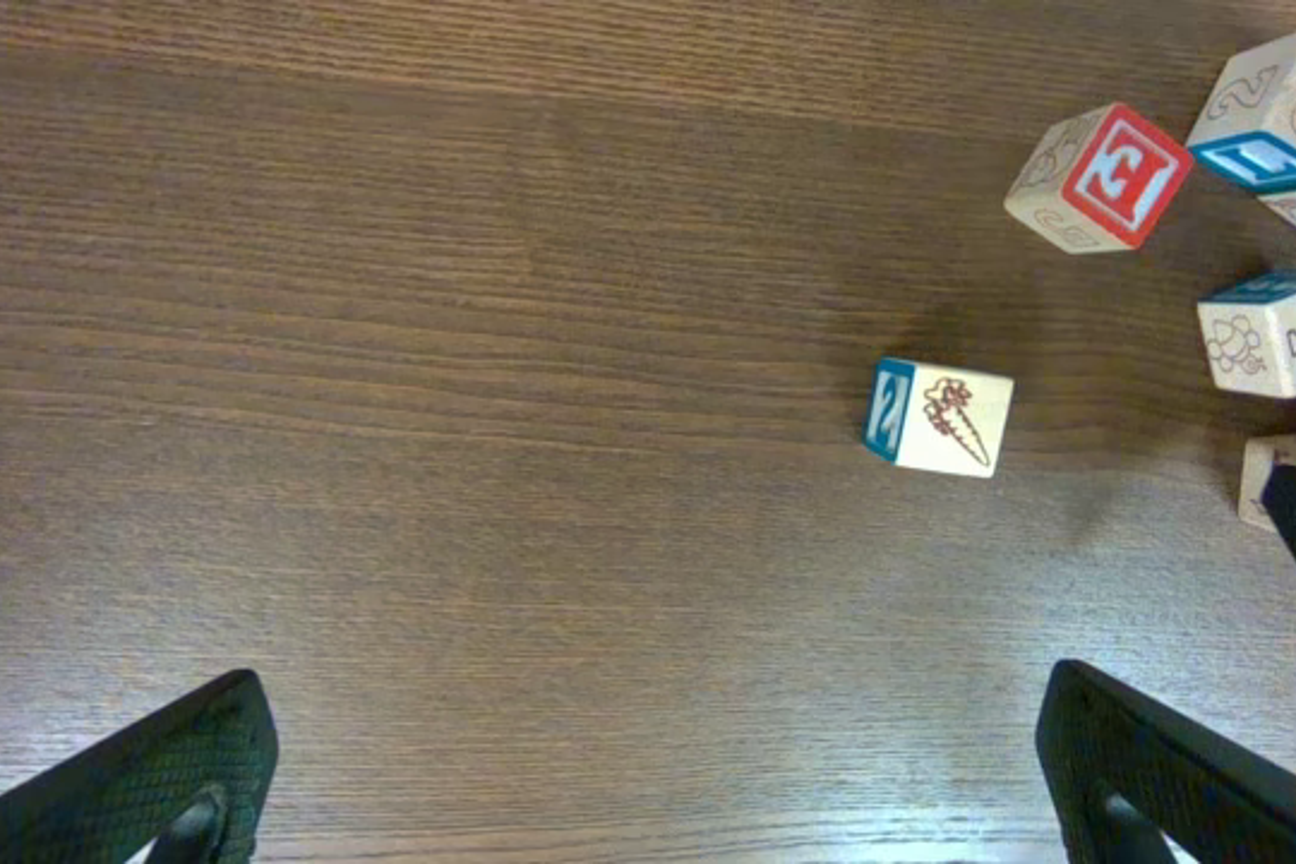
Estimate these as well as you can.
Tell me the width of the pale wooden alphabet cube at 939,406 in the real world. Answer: 3.8 centimetres.
